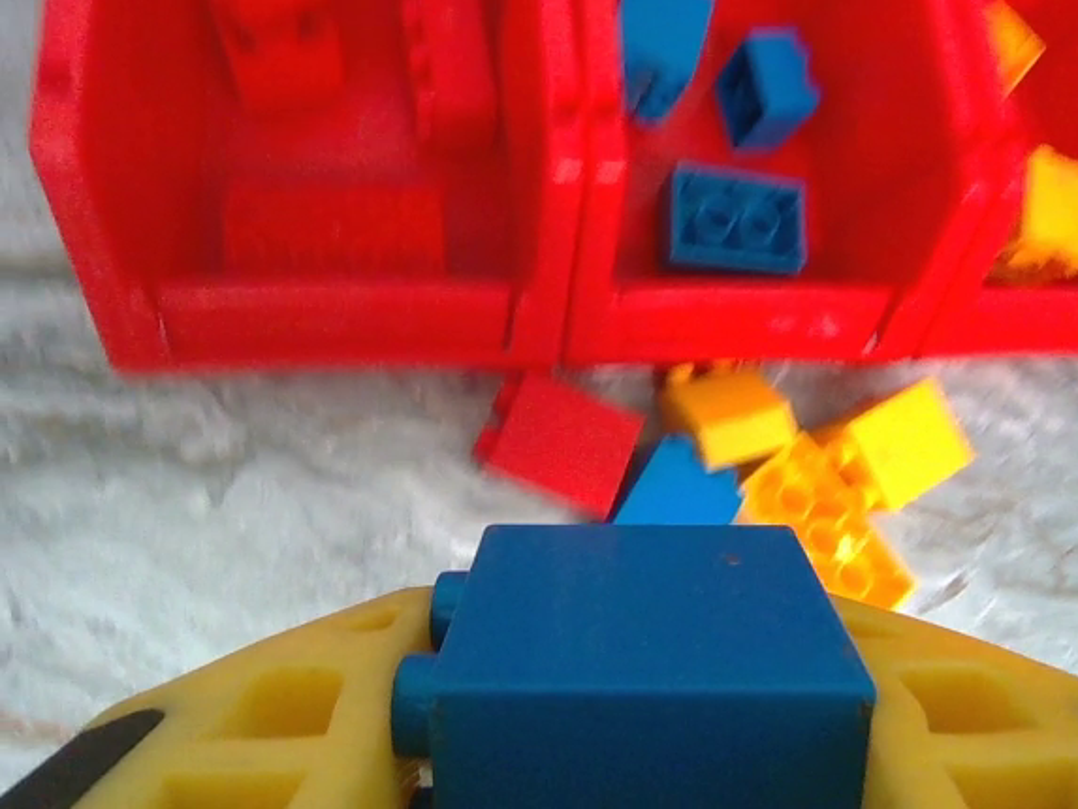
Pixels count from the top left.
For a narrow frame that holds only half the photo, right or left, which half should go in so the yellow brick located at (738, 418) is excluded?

left

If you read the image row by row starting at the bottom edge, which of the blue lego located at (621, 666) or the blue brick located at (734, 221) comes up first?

the blue lego

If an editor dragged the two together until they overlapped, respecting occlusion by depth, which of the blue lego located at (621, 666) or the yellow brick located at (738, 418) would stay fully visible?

the blue lego

